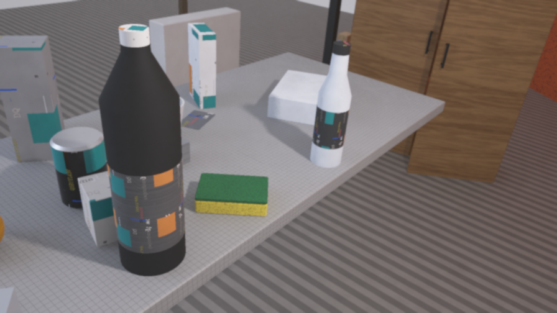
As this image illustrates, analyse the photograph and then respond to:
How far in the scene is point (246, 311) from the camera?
1.469m

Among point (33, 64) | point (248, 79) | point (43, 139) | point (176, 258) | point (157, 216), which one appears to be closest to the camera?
point (157, 216)

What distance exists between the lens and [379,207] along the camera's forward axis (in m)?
2.027

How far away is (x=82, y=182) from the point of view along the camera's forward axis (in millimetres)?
626

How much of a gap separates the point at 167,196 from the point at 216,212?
0.176 meters

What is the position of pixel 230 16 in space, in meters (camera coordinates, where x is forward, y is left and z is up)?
(2.138, 0.225, 0.663)

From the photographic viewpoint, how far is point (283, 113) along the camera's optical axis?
1.020 m

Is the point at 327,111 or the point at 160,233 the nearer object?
the point at 160,233

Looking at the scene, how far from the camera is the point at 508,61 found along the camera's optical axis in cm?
197.0

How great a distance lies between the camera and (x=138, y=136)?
0.486 meters

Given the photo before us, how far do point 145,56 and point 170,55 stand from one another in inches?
60.59

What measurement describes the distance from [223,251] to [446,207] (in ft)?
5.432

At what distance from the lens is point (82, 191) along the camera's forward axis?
2.055 ft

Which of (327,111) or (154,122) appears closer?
(154,122)

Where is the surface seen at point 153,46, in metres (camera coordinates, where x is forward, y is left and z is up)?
(1.950, 0.538, 0.476)

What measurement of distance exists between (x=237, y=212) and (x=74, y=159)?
0.251 m

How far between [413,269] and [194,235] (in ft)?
4.084

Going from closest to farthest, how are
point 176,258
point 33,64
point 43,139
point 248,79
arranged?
point 176,258, point 33,64, point 43,139, point 248,79

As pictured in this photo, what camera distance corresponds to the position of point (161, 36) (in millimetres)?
1894

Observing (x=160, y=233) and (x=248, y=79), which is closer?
(x=160, y=233)

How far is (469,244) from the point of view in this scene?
6.047 feet

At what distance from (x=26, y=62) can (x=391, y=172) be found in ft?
6.121

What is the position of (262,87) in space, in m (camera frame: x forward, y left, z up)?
(1.189, 0.042, 0.181)
